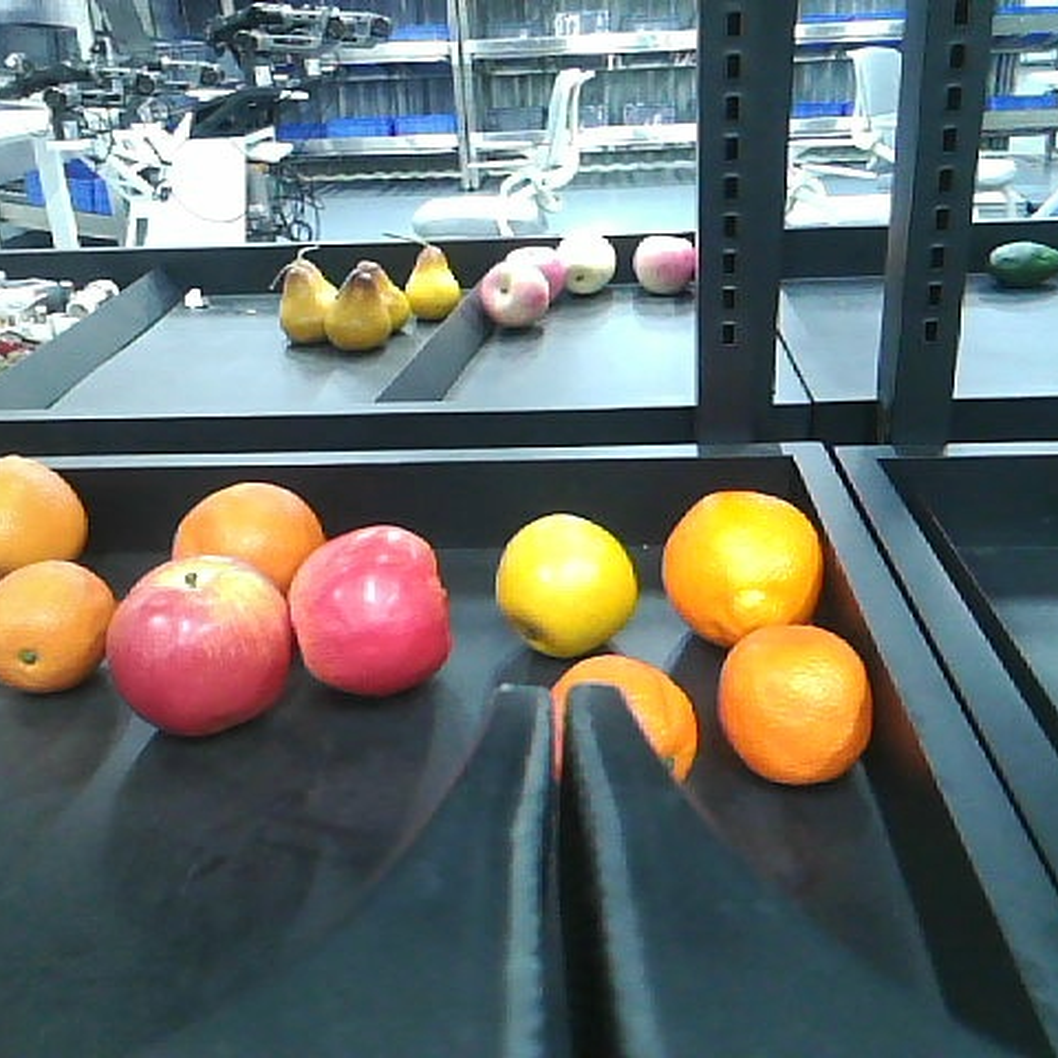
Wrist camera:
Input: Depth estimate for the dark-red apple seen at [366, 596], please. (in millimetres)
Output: Depth: 573 mm.
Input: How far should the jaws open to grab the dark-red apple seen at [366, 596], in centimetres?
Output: 8.0 cm, roughly.
